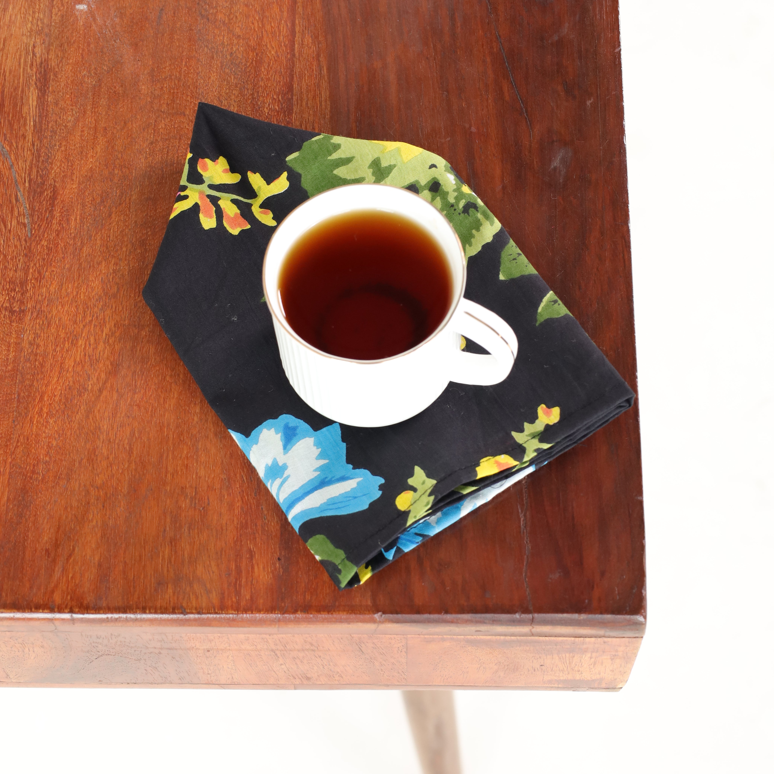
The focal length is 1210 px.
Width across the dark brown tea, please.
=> 0.070 m
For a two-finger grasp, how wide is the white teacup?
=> 0.082 m
